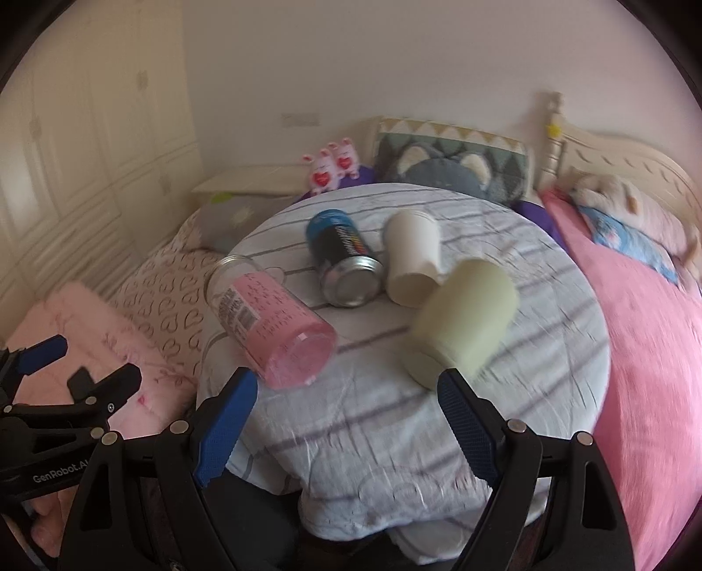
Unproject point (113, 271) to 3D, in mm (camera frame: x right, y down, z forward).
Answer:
(-1517, -187, 1274)

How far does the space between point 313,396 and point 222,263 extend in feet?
0.496

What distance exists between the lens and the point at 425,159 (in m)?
0.910

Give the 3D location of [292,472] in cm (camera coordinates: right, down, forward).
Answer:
(-4.3, 14.1, 18.6)

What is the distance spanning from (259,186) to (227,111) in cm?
74.4

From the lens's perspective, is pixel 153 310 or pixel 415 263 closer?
pixel 415 263

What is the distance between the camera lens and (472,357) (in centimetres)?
17.2

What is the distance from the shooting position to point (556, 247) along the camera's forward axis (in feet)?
1.181

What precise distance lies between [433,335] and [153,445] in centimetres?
17.1

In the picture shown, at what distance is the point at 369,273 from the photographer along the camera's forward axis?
0.824ft

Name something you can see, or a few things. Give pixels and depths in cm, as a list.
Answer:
- round table (549, 352): 21.5 cm

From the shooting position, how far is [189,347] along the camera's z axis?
772 mm

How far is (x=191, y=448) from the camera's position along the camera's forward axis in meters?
0.064

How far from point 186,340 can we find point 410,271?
826 mm

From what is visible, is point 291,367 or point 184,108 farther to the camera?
point 184,108

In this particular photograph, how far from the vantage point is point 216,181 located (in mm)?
1458

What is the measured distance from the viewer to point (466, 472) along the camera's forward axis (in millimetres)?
154

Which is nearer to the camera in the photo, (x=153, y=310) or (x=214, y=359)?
(x=214, y=359)
